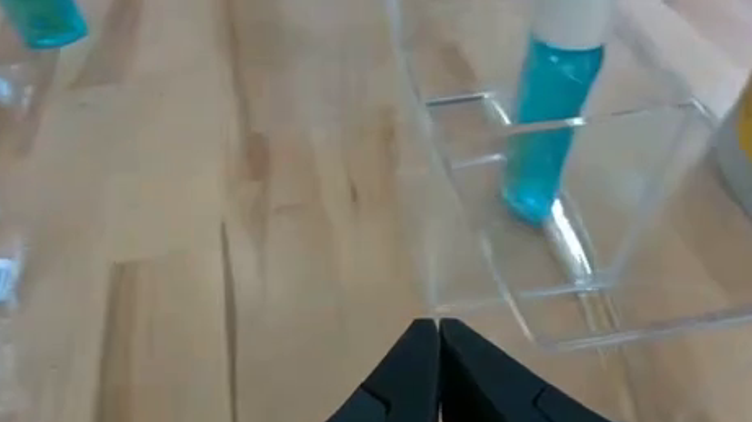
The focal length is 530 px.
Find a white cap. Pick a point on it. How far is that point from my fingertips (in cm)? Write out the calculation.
Where the fingertips would meet: at (448, 347), depth ≈ 10.9 cm
White cap: at (575, 2), depth ≈ 14.0 cm
Forward = object depth - fingertip depth = 14.0 - 10.9 = 3.1 cm
Right of the fingertips ≈ 3.7 cm
Down from the fingertips ≈ -8.6 cm
Distance = √(forward² + right² + down²) = √(3.1² + 3.7² + (-8.6)²) = 9.9 cm
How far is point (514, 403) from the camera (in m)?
0.07
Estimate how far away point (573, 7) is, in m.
0.14
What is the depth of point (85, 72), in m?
0.29
